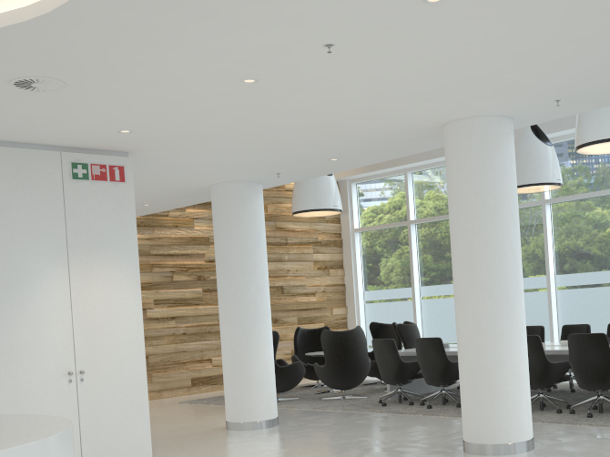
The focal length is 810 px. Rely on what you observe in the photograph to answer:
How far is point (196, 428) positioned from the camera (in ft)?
34.3

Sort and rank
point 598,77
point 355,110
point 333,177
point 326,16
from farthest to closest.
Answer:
1. point 333,177
2. point 355,110
3. point 598,77
4. point 326,16

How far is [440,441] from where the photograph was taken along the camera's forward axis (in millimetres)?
8080

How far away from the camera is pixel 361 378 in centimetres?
1241

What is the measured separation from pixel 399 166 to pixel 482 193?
9455mm

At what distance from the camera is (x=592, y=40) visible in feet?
17.7

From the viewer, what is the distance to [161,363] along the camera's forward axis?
15.0m

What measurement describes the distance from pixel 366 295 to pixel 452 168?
34.7 feet

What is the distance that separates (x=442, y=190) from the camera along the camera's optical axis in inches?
654

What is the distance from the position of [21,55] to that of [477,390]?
4607 mm

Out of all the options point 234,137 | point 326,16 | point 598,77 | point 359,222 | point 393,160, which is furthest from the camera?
point 359,222

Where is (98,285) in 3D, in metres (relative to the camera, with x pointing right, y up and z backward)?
(-1.94, -0.55, -7.79)

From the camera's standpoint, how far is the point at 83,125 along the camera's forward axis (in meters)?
7.03

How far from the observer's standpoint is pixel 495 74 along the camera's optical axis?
6094 millimetres

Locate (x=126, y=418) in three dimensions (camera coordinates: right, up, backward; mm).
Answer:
(-1721, -1827, -7769)

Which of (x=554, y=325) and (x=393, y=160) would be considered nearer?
(x=554, y=325)

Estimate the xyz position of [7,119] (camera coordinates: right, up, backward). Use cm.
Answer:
(-235, 85, -673)

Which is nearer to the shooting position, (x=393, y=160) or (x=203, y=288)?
(x=203, y=288)

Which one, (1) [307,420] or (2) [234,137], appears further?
(1) [307,420]

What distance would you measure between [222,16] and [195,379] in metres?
11.5

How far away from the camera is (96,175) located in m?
7.92

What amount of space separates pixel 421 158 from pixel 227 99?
33.9ft

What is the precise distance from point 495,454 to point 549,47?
3.62 meters
